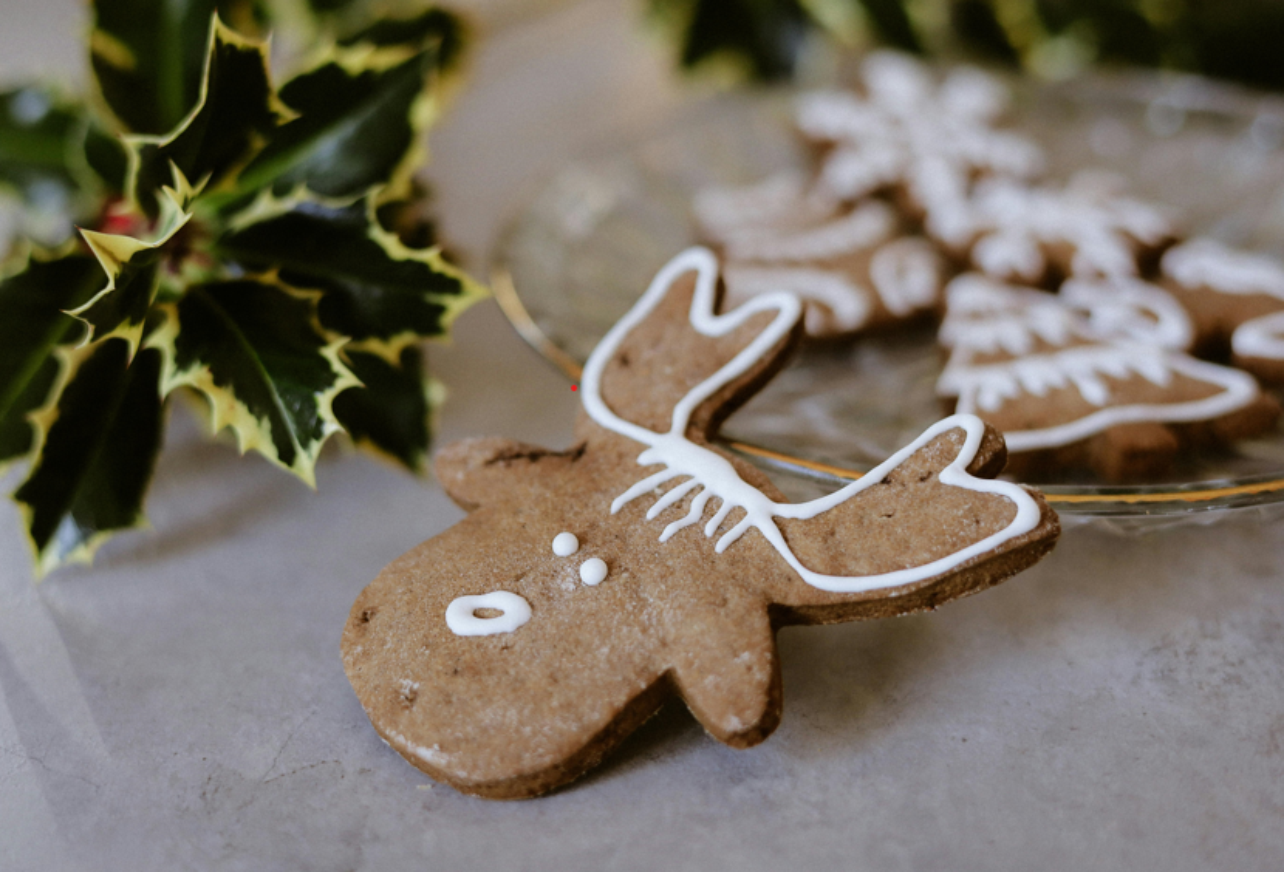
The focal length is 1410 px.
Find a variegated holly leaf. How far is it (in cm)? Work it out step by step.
Location: (353, 271)
Endpoints: (239, 218), (458, 314)
Apparent span = √((458 − 239)² + (314 − 218)²) = 239 px
Physical span ≈ 3.2 cm
Distance = focal length × physical span / apparent span = 1410 × 3.2 / 239 = 18.9 cm
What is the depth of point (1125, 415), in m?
0.197
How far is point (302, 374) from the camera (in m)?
0.177
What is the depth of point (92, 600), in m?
0.188
